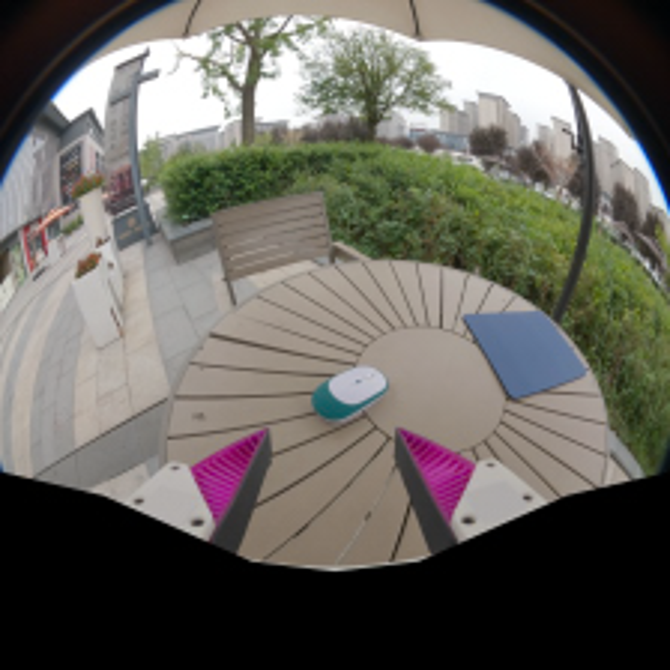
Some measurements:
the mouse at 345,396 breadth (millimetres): 53
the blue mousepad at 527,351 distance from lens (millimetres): 383
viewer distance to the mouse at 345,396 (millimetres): 305
